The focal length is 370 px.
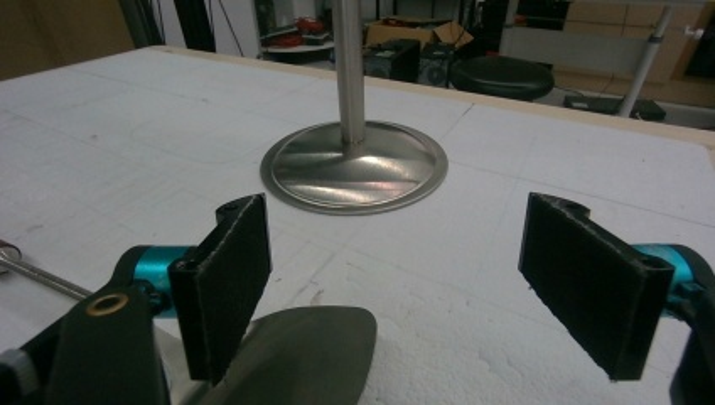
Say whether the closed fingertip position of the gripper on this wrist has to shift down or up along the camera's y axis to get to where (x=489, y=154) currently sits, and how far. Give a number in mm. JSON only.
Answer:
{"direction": "up", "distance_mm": 45}

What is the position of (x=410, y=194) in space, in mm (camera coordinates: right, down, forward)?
(36, -5, 248)

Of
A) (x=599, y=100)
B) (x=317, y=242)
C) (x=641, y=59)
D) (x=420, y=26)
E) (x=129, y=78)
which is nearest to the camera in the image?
(x=317, y=242)

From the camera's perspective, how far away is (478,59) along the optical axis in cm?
121.5

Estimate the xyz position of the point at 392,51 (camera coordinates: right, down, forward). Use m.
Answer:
(0.158, -0.677, 1.645)

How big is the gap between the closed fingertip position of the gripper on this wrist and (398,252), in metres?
0.099

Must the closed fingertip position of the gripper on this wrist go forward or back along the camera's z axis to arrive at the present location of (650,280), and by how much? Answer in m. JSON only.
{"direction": "back", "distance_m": 0.050}

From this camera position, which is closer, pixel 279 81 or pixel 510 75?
pixel 279 81

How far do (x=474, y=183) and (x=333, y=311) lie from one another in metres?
0.151

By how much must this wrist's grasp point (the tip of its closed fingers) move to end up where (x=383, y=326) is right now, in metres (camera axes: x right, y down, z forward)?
(0.003, 0.051, 0.057)

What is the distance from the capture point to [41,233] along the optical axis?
232 millimetres

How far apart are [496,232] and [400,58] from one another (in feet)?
5.084

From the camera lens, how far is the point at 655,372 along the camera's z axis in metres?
0.148

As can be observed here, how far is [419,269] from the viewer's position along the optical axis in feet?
0.646

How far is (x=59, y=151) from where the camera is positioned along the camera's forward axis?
0.330 meters

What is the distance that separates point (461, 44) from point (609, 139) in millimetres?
2347

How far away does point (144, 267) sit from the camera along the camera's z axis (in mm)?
74

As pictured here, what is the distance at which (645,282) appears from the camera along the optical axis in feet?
0.206

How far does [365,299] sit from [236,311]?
11.0 cm

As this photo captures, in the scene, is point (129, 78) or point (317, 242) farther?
point (129, 78)

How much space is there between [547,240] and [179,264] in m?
0.083

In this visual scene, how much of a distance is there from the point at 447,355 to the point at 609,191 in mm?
180

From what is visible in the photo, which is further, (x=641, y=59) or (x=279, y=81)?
(x=641, y=59)

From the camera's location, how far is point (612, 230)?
8.54 inches

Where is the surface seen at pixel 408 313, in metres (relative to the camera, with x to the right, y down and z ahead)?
(0.025, 0.053, 0.175)

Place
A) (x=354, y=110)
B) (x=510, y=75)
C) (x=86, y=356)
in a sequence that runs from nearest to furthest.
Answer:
(x=86, y=356) < (x=354, y=110) < (x=510, y=75)

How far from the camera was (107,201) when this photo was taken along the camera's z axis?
0.259 m
